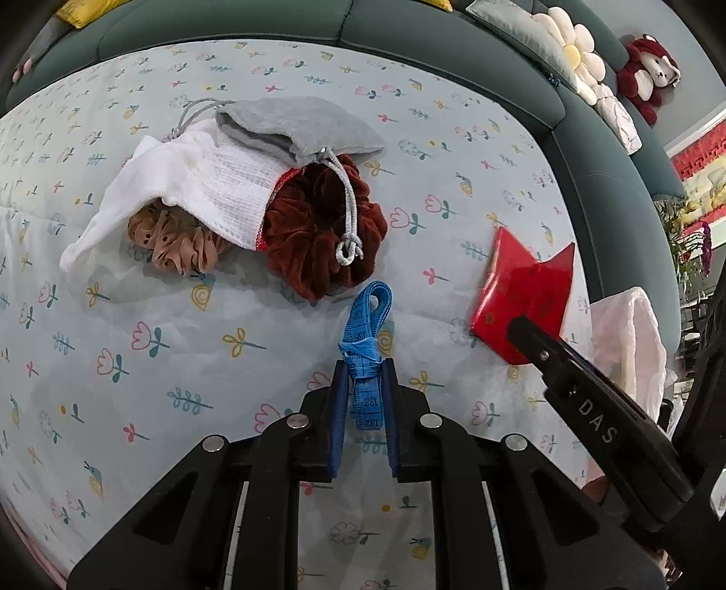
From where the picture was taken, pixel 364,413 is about 109 mm away.
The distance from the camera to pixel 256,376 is 121 mm.
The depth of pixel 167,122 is 140 mm.
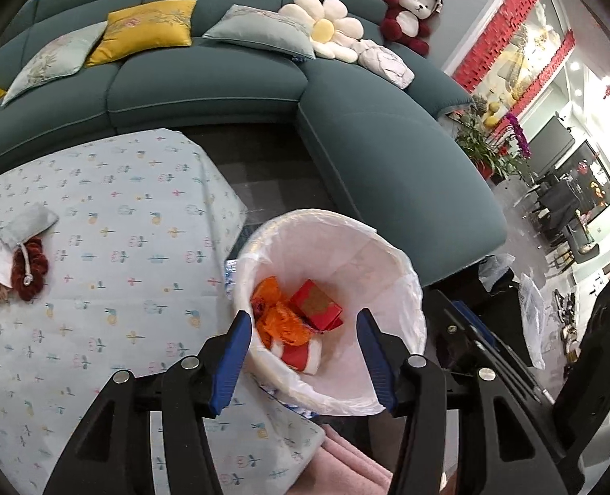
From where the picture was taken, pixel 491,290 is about 787 mm away.
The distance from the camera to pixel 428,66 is 1058 mm.
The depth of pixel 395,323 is 318 mm.
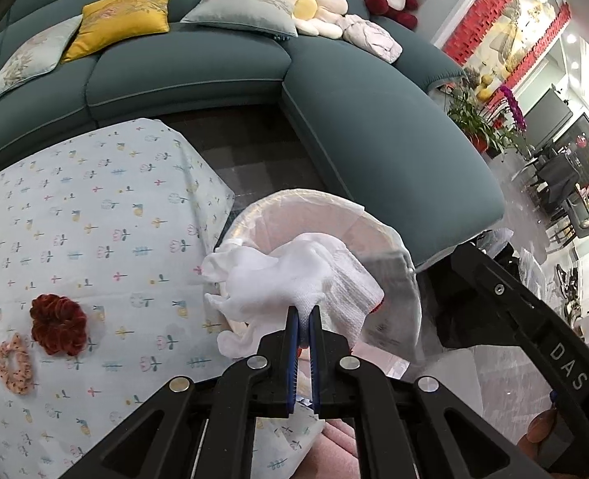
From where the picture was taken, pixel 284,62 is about 730 mm away.
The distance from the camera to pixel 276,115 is 1131 mm.
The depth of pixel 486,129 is 1227 mm.
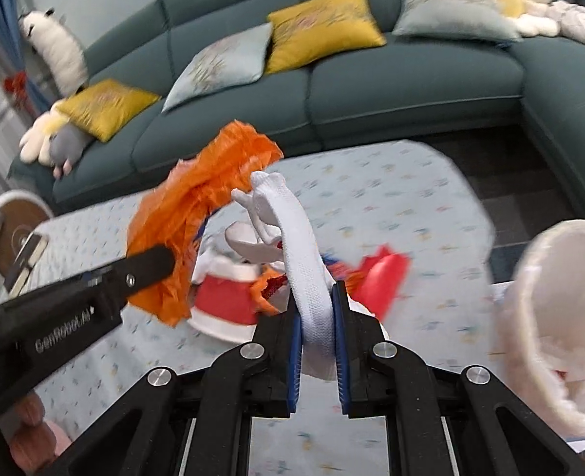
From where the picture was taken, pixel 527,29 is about 691 mm away.
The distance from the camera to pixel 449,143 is 1029 mm.
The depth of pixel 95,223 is 621 mm.
